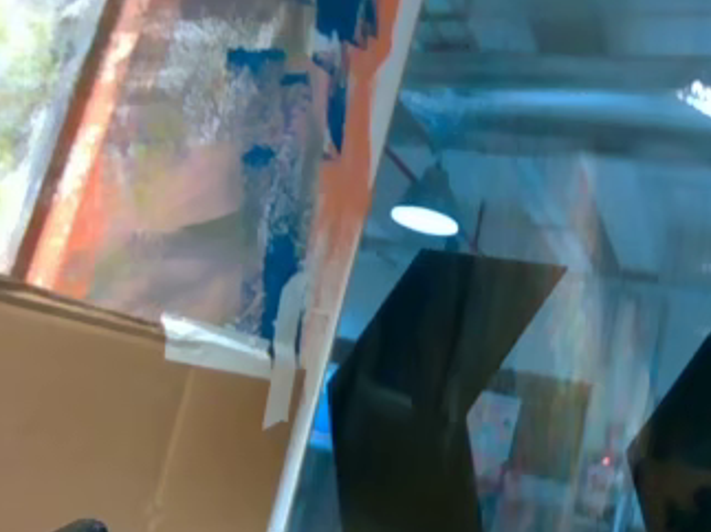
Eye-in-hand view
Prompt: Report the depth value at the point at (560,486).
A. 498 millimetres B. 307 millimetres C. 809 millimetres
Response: C

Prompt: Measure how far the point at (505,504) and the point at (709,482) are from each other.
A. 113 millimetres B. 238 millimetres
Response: B

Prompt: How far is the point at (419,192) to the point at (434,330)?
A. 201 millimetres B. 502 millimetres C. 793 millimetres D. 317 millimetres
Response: A

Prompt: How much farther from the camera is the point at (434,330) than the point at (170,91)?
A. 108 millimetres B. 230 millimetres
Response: B

